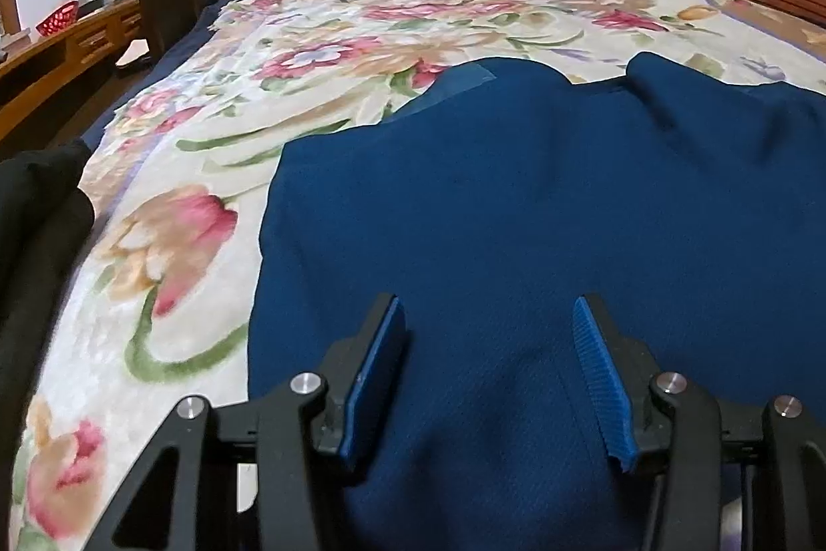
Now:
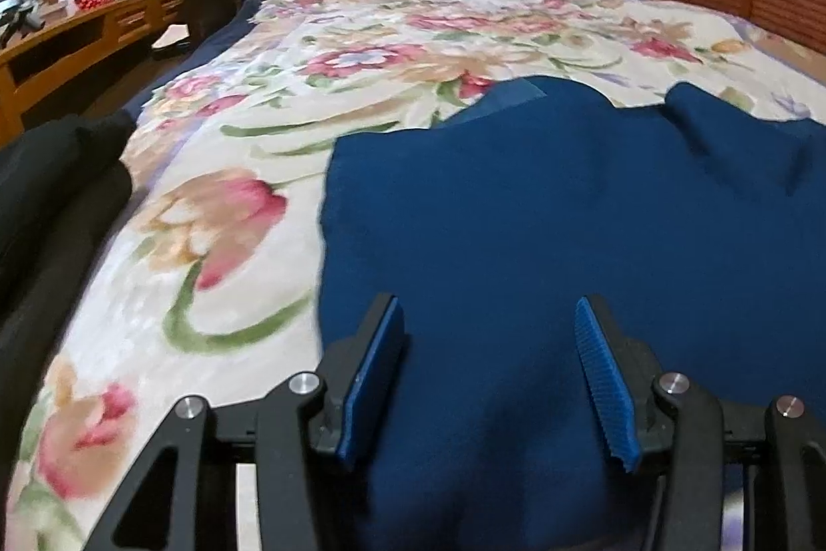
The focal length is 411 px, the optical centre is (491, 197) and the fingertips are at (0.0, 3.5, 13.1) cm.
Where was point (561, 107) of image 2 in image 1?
[513, 88]
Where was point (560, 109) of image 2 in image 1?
[512, 91]
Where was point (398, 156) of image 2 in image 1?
[344, 157]
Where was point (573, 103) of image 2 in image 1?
[526, 83]
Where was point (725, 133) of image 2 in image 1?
[692, 103]
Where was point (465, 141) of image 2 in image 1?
[413, 134]
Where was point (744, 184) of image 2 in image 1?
[712, 160]
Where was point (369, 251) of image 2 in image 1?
[298, 270]
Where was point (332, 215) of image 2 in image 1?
[268, 229]
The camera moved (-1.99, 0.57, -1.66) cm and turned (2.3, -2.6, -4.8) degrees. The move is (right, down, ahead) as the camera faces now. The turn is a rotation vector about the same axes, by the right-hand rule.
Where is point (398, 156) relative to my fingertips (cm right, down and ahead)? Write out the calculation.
Match in image 1: (344, 157)
Lens distortion: too large to triangulate
Estimated depth ≈ 26.9 cm
Right of the camera = (x - centre x) * depth / focal length = (398 - 491) * 26.9 / 411 = -6.1 cm
Down from the camera = (y - centre y) * depth / focal length = (156 - 197) * 26.9 / 411 = -2.7 cm
Offset = (right, down, depth) - fingertips = (-6.1, -2.7, 26.9) - (0.0, 3.5, 13.1) = (-6.1, -6.2, 13.8) cm
If I closed now, would that point be between the fingertips? no
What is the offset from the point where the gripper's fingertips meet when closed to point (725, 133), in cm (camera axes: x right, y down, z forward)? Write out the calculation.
Match in image 1: (692, 103)
Lens distortion: too large to triangulate
Estimated depth ≈ 29.0 cm
Right of the camera ≈ 18.8 cm
Down from the camera ≈ -5.2 cm
Offset = (right, down, depth) - fingertips = (18.8, -5.2, 29.0) - (0.0, 3.5, 13.1) = (18.8, -8.7, 15.9) cm
If I closed now, would that point be between the fingertips? no
